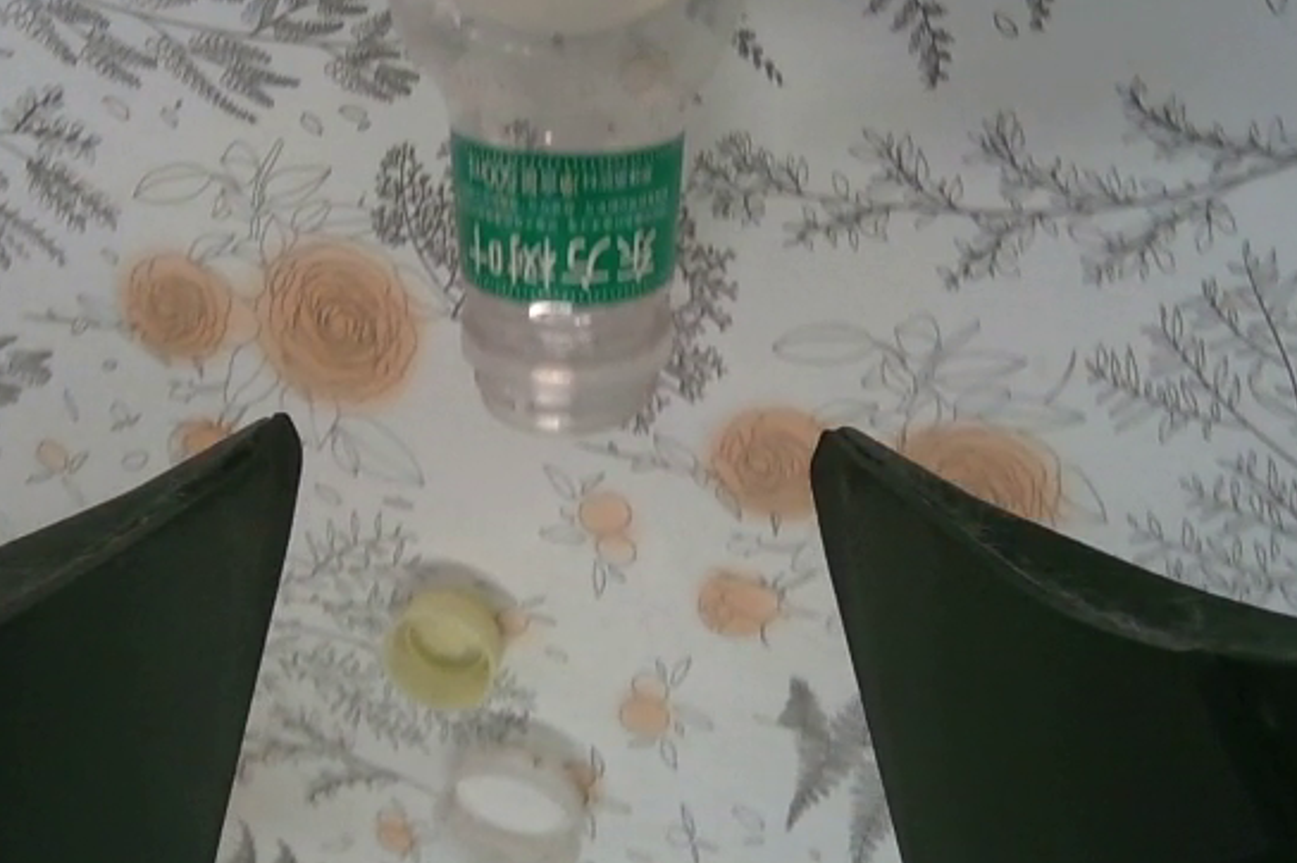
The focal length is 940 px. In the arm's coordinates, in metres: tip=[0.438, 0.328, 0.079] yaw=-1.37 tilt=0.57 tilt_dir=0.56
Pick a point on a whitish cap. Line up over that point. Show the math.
Whitish cap: at (516, 795)
Where the gripper would land: (584, 388)
Error right in the image ~ -0.027 m
Error up in the image ~ -0.144 m
Image right, in the arm's axes = (cos(yaw), sin(yaw)) = (cos(-1.37), sin(-1.37)) = (0.199, -0.980)
Image up, in the arm's axes = (-sin(yaw), cos(yaw)) = (0.980, 0.199)
Move = error right * image right + error up * image up = -0.027 * (0.199, -0.980) + (-0.144) * (0.980, 0.199) = (-0.146, -0.002) m
New position = tip + move = (0.438, 0.328) + (-0.146, -0.002) = (0.292, 0.326) m
Length of the move = sqrt((-0.146)**2 + (-0.002)**2) = 0.146 m
Lined up already (within 0.02 m)? 0.146 >= 0.02, so no
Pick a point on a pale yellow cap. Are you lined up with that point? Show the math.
Pale yellow cap: at (444, 644)
Where the gripper would land: (584, 388)
Error right in the image ~ -0.044 m
Error up in the image ~ -0.092 m
Image right, in the arm's axes = (cos(yaw), sin(yaw)) = (cos(-1.37), sin(-1.37)) = (0.199, -0.980)
Image up, in the arm's axes = (-sin(yaw), cos(yaw)) = (0.980, 0.199)
Move = error right * image right + error up * image up = -0.044 * (0.199, -0.980) + (-0.092) * (0.980, 0.199) = (-0.099, 0.025) m
New position = tip + move = (0.438, 0.328) + (-0.099, 0.025) = (0.339, 0.353) m
Length of the move = sqrt((-0.099)**2 + 0.025**2) = 0.102 m
Lined up (within 0.02 m)? 0.102 >= 0.02, so no
